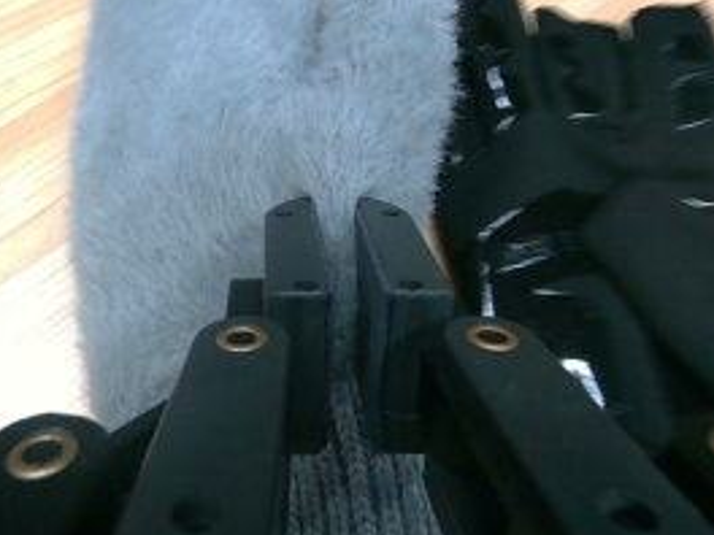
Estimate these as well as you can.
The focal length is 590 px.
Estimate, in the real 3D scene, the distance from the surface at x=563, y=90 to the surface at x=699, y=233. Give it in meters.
0.055
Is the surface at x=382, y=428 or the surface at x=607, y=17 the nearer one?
surface at x=382, y=428
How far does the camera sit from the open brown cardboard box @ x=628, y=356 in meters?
open brown cardboard box not found
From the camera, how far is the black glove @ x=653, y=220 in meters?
0.171
